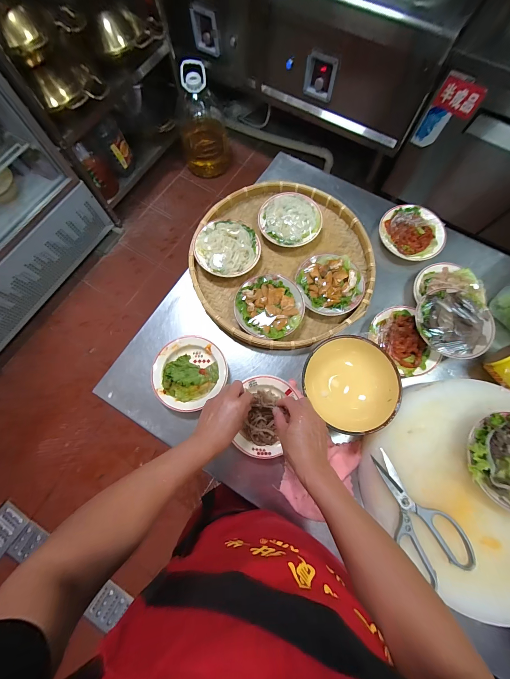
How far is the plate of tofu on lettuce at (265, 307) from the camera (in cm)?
59.9
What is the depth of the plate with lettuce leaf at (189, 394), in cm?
56.4
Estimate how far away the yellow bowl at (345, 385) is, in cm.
53.0
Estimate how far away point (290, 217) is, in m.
0.636
